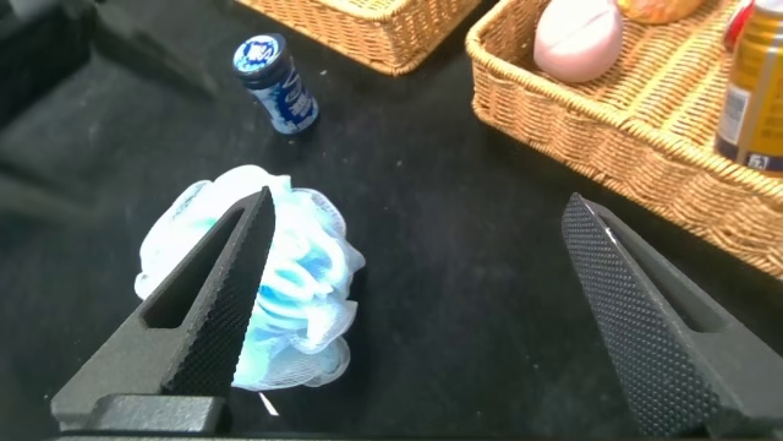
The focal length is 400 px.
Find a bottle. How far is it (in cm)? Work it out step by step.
Pixel: (275, 85)
Endpoints: (255, 95), (298, 73)
Span in pixels = √((298 - 255)² + (95 - 73)²) = 48 px
True span ≈ 4.3 cm
Depth = focal length · true span / span in pixels = 400 · 4.3 / 48 = 35.8 cm
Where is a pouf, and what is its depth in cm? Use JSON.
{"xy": [288, 288], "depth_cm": 21.7}
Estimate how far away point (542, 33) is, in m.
0.306
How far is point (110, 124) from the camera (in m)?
0.482
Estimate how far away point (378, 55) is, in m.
0.386
